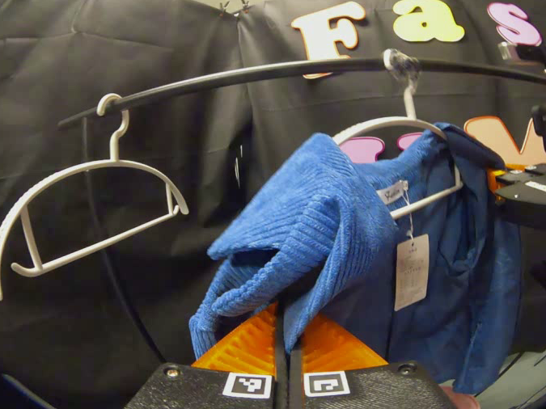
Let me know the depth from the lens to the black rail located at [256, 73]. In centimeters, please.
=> Approximately 21.5 cm.
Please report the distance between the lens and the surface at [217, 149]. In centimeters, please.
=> The camera is 78.9 cm from the surface at [217, 149].
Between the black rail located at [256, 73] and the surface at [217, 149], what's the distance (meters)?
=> They're about 0.599 m apart.
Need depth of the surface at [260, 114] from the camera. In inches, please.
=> It's 34.8 in away.
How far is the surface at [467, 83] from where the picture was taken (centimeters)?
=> It's roughly 47.0 cm from the lens.
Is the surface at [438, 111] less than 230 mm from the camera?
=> No
